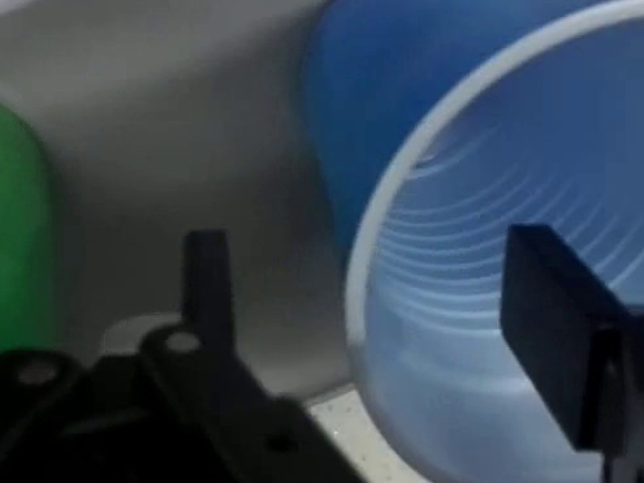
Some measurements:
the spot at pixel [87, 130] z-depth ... 10.0 inches
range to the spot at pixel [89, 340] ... 11.3 inches
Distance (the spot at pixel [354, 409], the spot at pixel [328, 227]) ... 2.8 inches
